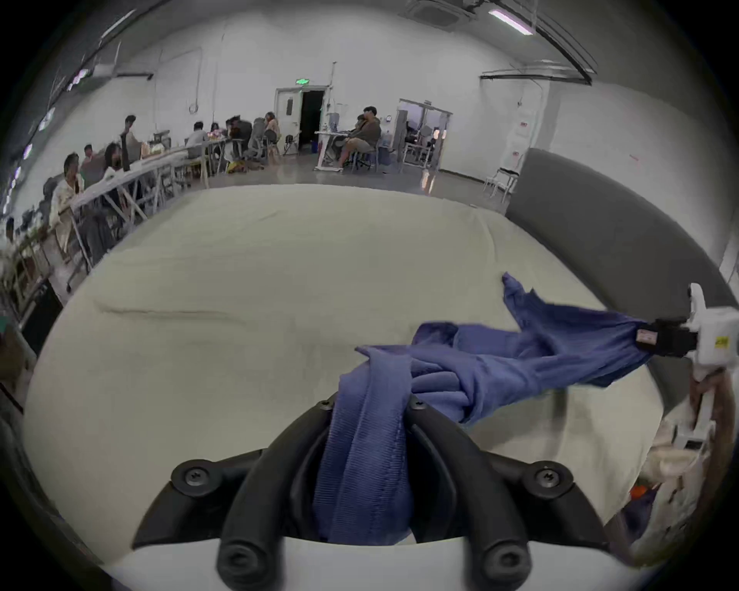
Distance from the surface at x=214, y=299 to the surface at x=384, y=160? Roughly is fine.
approx 593 centimetres
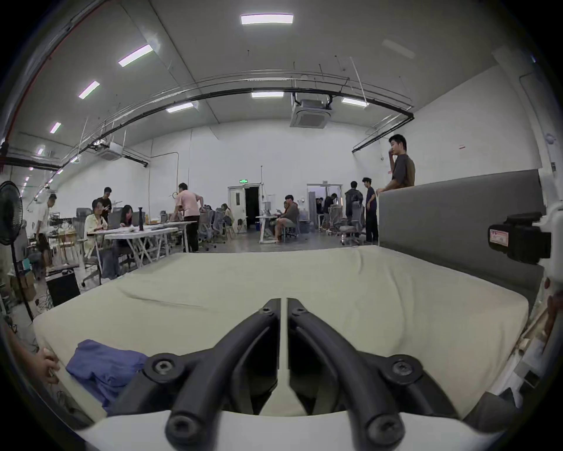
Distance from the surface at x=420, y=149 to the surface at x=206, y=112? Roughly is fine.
approx 913 centimetres
